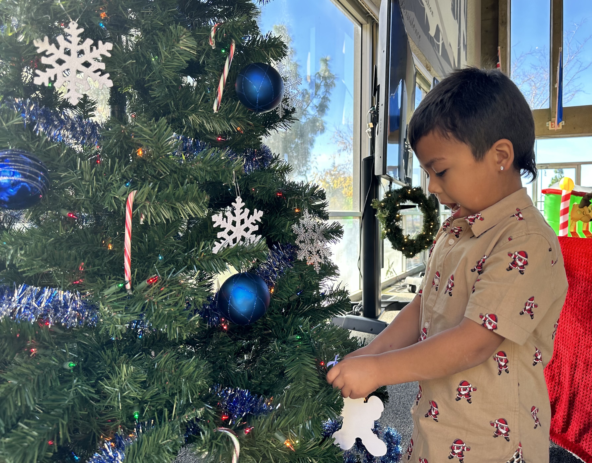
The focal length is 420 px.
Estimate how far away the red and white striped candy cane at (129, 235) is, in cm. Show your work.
Opposite edges: (131, 191), (126, 289)
Real size ≈ 12.2 cm
Apparent size = √((131 - 126)² + (289 - 191)²) = 98 px
Depth = focal length · real size / apparent size = 420 · 12.2 / 98 = 52.3 cm
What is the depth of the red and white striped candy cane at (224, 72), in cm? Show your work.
Opposite edges: (234, 40), (214, 112)
Real size ≈ 11.9 cm
Apparent size = √((234 - 214)² + (112 - 40)²) = 75 px
Depth = focal length · real size / apparent size = 420 · 11.9 / 75 = 66.6 cm
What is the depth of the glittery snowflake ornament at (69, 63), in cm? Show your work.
Opposite edges: (73, 21), (73, 104)
Real size ≈ 10.7 cm
Apparent size = 104 - 21 = 83 px
Depth = focal length · real size / apparent size = 420 · 10.7 / 83 = 54.1 cm
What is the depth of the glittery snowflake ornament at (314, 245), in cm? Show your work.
Opposite edges: (292, 226), (331, 254)
Real size ≈ 10.6 cm
Apparent size = √((331 - 292)² + (254 - 226)²) = 48 px
Depth = focal length · real size / apparent size = 420 · 10.6 / 48 = 92.8 cm
